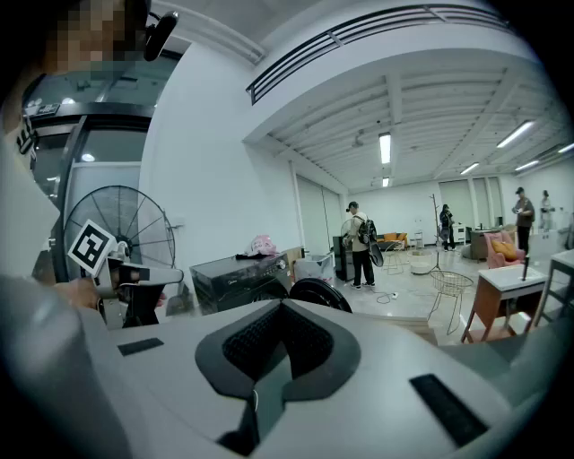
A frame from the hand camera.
The estimated depth of point [188, 208] from the camera is 111 cm.
The estimated depth of point [212, 137] from the camera is 128 cm.
The estimated depth of point [203, 159] from the camera is 121 cm.
The estimated depth of point [274, 137] from the camera is 201 cm.
The estimated depth of point [233, 135] from the camera is 152 cm.
The estimated depth of point [343, 258] from the camera is 292 cm.
Along the camera's viewing axis, point [298, 185] is 291 cm out.
A straight line from point [188, 208] to point [298, 185] would be 232 cm long.
